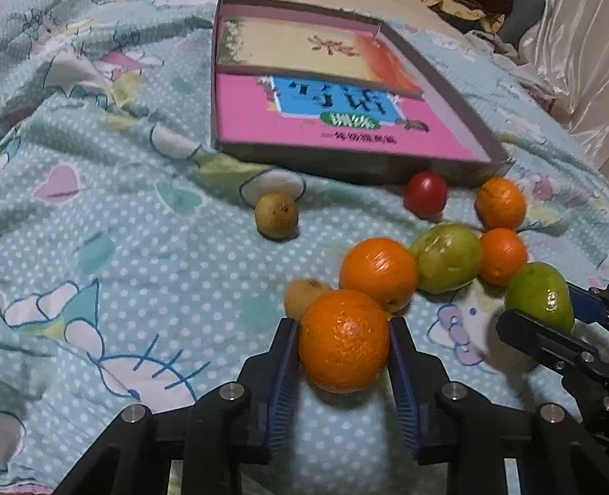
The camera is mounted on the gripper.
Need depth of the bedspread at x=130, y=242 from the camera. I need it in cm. Roughly 13.8 cm
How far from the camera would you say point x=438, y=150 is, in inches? Roughly 10.1 in
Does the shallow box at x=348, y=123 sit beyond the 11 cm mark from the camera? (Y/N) Y
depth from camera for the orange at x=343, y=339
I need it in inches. Roughly 4.1 in
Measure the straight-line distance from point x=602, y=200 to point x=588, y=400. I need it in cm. Roughly 40.0 cm
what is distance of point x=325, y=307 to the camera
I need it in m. Roughly 0.113 m
